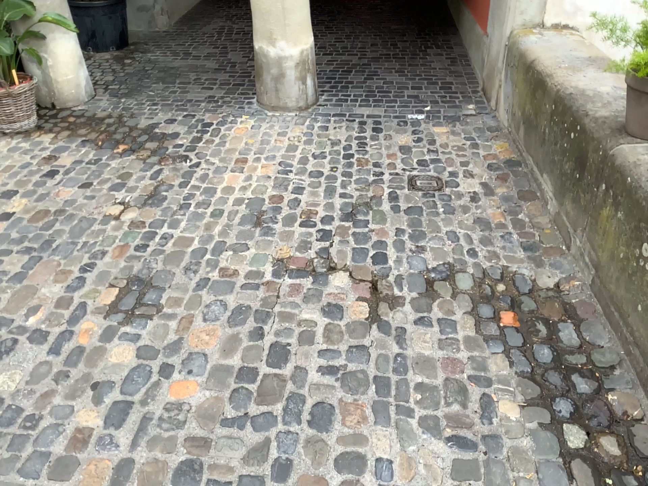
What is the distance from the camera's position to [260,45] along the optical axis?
362 cm

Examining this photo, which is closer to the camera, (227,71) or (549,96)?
(549,96)

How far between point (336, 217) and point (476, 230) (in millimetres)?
695

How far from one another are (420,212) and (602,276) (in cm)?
96

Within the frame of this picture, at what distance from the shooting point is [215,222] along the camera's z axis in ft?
8.96

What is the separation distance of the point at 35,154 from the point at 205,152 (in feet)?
3.59

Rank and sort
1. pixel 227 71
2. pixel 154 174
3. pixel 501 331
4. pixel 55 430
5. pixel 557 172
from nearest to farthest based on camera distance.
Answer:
pixel 55 430 → pixel 501 331 → pixel 557 172 → pixel 154 174 → pixel 227 71

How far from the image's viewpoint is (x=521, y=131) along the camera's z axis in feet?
10.0

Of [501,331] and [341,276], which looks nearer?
[501,331]

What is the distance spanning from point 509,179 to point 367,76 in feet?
6.14

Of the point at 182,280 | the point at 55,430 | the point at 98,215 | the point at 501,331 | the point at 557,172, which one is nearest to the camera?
the point at 55,430

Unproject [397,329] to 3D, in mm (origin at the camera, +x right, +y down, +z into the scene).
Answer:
(310, 336, 2100)

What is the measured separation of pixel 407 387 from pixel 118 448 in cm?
96

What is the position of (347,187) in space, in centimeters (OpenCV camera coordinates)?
(16, -31, 300)

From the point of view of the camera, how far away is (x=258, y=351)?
2.00 metres

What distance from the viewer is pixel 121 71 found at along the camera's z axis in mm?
4758

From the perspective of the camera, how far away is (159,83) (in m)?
4.46

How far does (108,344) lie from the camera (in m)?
2.04

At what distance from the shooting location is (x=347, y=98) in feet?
13.3

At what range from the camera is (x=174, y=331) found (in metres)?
2.09

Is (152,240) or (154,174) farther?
(154,174)

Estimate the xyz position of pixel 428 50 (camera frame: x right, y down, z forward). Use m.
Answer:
(1.00, -1.76, 4.89)

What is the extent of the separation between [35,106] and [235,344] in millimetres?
2680
